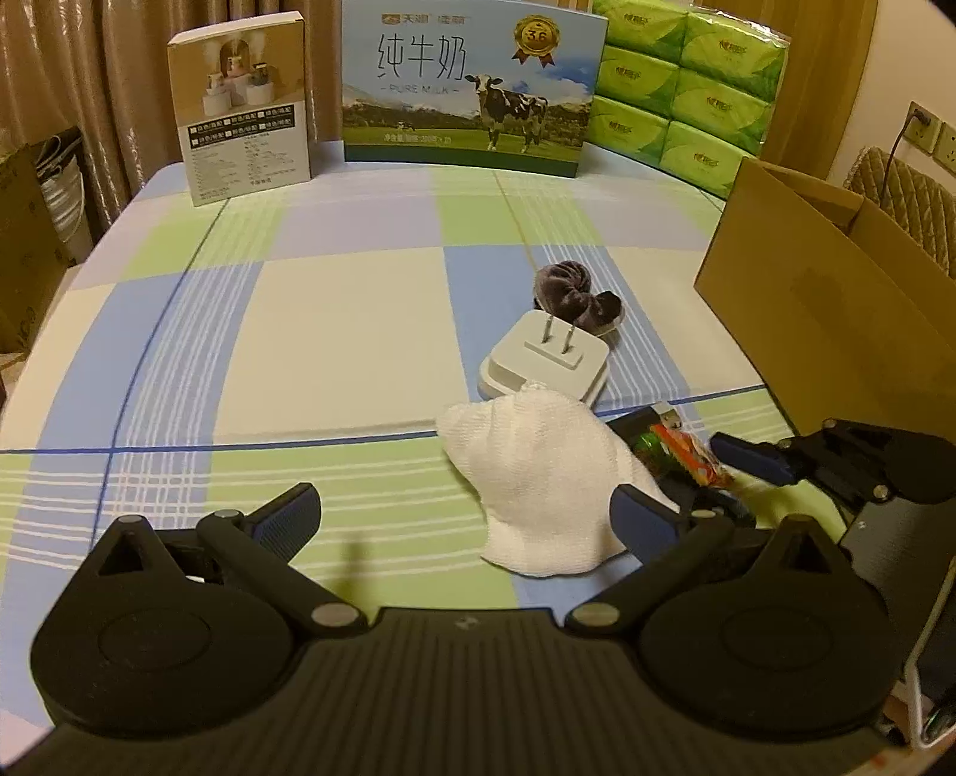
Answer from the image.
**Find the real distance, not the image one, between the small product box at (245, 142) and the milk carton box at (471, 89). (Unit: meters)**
0.235 m

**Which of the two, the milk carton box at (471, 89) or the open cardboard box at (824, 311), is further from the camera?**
the milk carton box

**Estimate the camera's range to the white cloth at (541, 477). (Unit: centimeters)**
17.1 cm

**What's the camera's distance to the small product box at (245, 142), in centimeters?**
35.0 cm

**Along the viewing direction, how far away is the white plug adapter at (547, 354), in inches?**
9.1 in

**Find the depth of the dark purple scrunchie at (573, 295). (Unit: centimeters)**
25.7 cm

